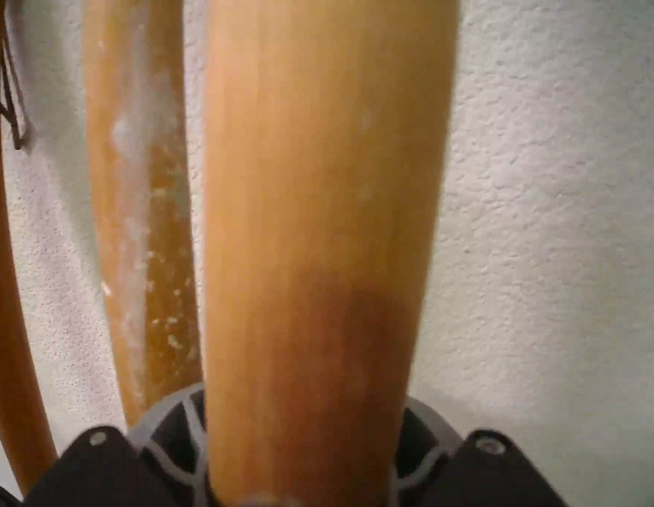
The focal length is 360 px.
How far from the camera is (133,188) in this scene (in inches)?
3.56

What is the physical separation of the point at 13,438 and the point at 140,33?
9.28 inches

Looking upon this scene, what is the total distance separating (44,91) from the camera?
17.2cm

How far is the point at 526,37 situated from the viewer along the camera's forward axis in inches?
4.58

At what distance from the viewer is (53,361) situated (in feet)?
0.87

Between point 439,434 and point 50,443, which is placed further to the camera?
point 50,443

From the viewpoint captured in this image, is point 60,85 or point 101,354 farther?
point 101,354

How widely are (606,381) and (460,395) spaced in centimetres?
6.9

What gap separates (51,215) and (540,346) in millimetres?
285

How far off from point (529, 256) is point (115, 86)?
15.4cm

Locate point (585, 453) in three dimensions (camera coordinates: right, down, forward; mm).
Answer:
(140, 105, 169)

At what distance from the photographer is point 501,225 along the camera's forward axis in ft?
0.47

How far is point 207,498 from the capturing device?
2.57 inches

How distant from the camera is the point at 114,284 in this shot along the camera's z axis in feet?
0.32

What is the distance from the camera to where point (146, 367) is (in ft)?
0.33

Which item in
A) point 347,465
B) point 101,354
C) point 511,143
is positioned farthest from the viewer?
point 101,354

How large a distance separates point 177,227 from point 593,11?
15.5 cm

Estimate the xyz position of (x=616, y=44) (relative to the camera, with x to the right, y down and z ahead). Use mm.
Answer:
(101, -73, 107)

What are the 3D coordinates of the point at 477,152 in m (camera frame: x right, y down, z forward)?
(0.056, -0.038, 0.135)

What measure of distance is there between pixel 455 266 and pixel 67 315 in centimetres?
26.4

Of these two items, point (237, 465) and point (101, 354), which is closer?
point (237, 465)

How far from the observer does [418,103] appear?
0.156 feet

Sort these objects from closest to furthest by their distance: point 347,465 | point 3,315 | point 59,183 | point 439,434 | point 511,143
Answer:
point 347,465, point 439,434, point 511,143, point 3,315, point 59,183
